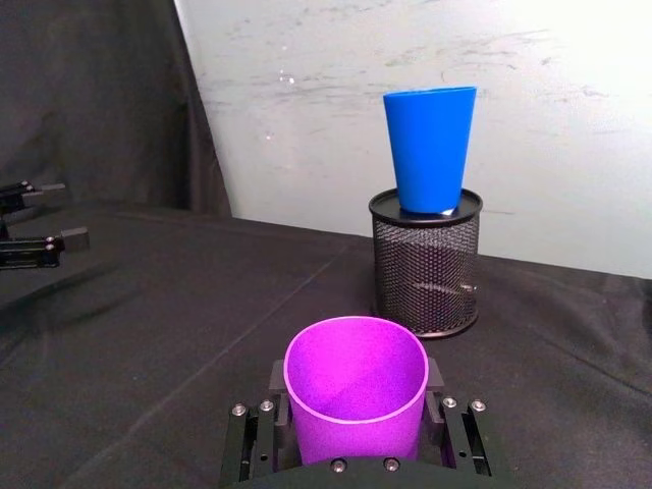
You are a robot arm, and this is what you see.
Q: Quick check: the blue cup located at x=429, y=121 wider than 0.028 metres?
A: Yes.
